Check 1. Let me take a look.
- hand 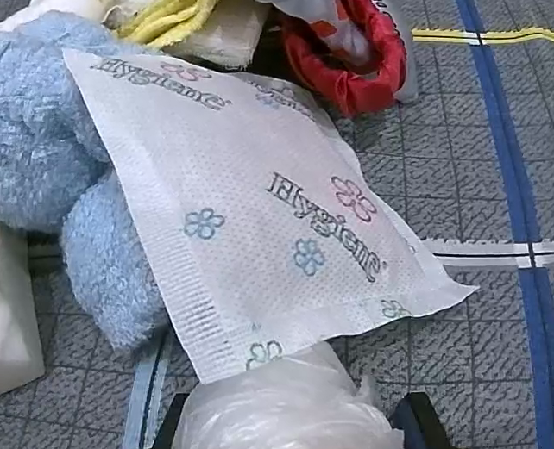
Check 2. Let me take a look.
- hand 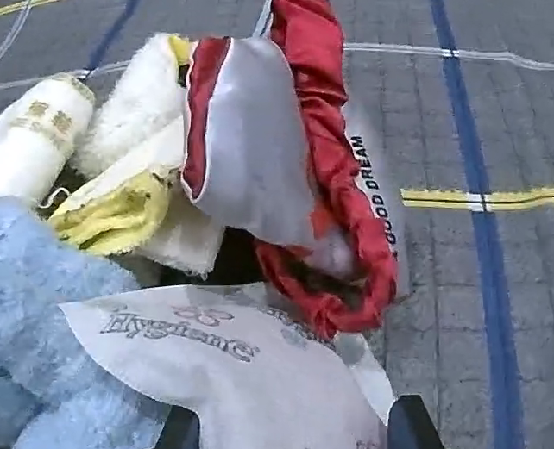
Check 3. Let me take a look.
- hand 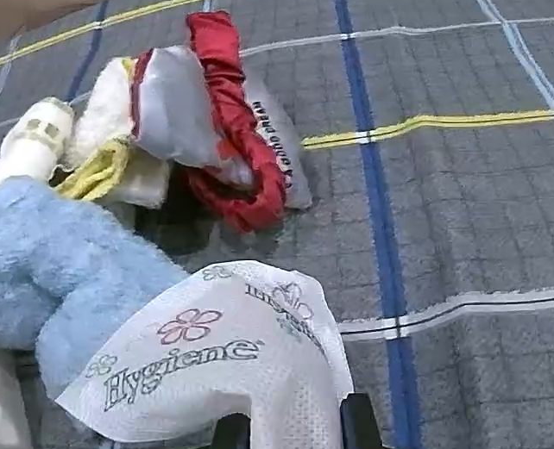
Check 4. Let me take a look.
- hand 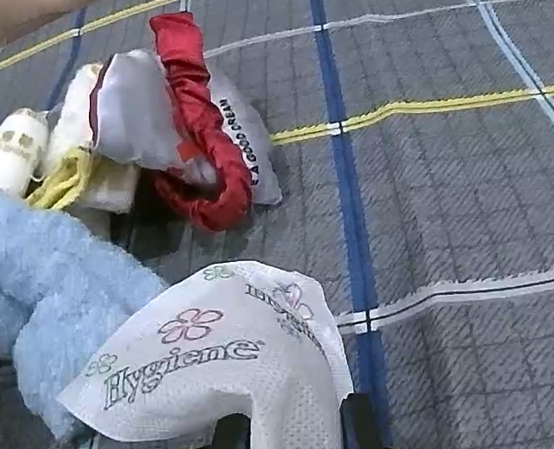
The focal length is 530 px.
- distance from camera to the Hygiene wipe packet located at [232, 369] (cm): 10.5
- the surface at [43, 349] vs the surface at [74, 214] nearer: surface at [43, 349]
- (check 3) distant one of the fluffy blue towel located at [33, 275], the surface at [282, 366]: fluffy blue towel located at [33, 275]
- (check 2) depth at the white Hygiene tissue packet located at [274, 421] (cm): 9.8
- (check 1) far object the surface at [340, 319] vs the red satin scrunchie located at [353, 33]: red satin scrunchie located at [353, 33]
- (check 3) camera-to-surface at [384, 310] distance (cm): 18.5
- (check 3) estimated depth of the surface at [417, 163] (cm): 23.4
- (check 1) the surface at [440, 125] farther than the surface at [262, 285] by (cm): 7.8
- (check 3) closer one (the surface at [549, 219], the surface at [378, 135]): surface at [549, 219]
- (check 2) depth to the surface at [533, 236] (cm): 17.4
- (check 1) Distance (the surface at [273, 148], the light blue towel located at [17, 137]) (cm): 6.5
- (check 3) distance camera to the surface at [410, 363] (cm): 16.7
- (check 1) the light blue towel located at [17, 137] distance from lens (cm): 12.2
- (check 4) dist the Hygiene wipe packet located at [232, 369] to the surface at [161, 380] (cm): 1.5
